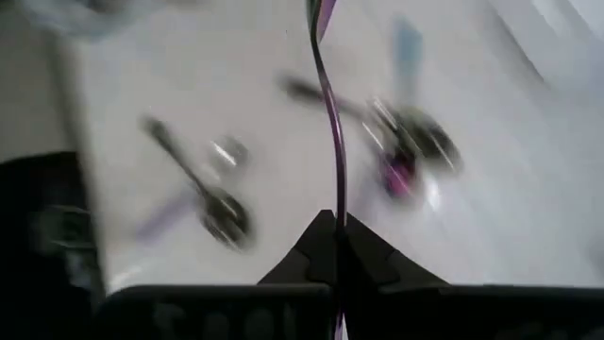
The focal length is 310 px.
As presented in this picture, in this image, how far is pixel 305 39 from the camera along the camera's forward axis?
1.187 feet

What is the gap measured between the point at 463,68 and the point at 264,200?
252 millimetres

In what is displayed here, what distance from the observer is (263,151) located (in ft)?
1.120

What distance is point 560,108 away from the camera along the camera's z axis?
290 mm

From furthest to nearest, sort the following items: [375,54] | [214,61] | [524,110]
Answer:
1. [214,61]
2. [375,54]
3. [524,110]

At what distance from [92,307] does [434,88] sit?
44.7 cm

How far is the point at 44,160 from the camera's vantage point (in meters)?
0.389

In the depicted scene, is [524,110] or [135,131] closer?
[524,110]

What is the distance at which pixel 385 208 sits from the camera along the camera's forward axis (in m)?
0.303

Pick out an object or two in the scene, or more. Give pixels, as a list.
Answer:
- purple-handled spoon (339, 151)

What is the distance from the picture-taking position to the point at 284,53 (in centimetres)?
36.3

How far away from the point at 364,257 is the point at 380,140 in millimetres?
261

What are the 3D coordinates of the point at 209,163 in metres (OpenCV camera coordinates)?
(-0.112, -0.010, 0.350)

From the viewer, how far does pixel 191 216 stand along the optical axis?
341 mm

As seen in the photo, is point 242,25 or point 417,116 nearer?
point 417,116

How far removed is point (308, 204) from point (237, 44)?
0.721 ft

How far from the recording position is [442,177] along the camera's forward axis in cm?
29.9

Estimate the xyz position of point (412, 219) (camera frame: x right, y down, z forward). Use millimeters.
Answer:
(103, 46, 296)
